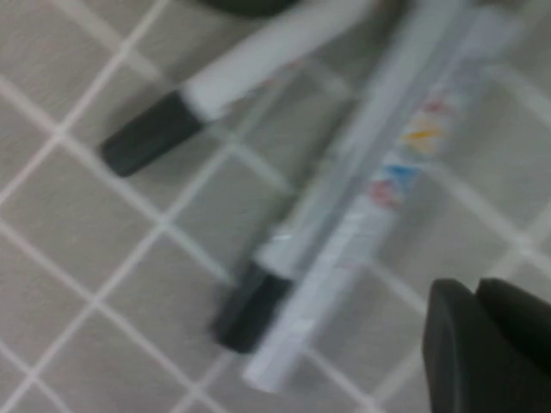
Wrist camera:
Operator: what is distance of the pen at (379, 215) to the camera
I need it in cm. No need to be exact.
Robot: 18 centimeters
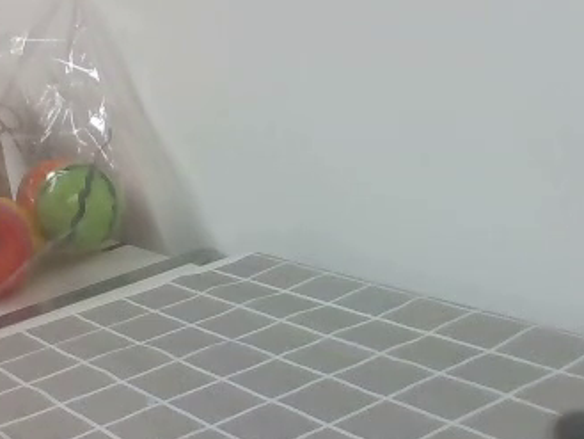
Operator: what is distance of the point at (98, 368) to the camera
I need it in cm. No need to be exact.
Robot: 68 centimeters
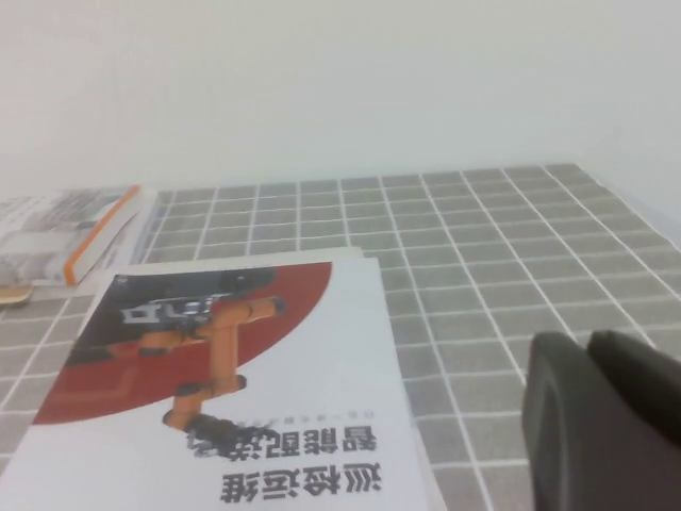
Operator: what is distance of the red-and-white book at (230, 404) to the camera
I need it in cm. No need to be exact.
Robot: 36 centimeters
